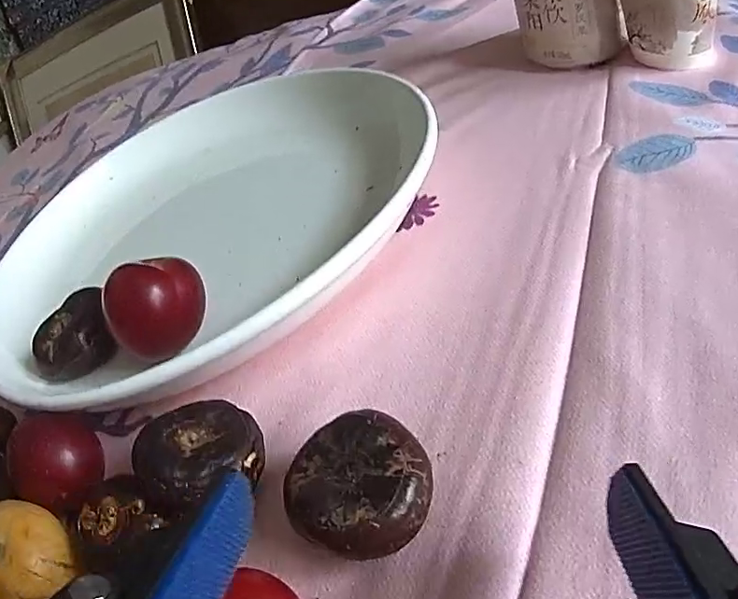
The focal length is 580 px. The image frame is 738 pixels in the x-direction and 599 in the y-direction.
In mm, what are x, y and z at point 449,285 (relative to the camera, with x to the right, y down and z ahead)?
(30, -5, 211)

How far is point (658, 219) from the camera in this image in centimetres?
19.6

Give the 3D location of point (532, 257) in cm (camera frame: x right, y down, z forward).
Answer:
(6.0, -1.6, 20.5)

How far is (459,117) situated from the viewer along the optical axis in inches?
11.99

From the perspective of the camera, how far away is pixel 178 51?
1.134 metres

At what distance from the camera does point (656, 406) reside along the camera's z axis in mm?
144

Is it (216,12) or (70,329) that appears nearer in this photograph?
(70,329)

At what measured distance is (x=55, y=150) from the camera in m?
0.549

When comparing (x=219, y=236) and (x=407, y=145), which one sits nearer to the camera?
(x=407, y=145)

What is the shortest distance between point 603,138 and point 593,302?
4.29 inches

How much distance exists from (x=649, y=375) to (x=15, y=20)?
1.773 meters

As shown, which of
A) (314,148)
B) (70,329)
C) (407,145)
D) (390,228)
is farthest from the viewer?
(314,148)

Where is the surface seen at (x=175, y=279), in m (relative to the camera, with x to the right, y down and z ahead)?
(-0.075, -0.008, 0.215)

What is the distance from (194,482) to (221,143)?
0.253 m

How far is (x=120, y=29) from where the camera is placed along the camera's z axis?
1127 millimetres

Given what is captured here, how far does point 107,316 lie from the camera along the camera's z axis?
0.709 feet

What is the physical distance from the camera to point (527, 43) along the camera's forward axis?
0.326 meters

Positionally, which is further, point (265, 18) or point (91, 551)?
point (265, 18)

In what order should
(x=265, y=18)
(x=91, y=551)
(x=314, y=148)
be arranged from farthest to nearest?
(x=265, y=18)
(x=314, y=148)
(x=91, y=551)

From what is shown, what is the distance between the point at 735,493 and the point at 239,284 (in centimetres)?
20.4

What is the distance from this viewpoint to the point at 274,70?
0.456 meters

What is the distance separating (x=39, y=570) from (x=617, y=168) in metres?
0.265

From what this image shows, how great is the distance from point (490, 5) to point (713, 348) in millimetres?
388
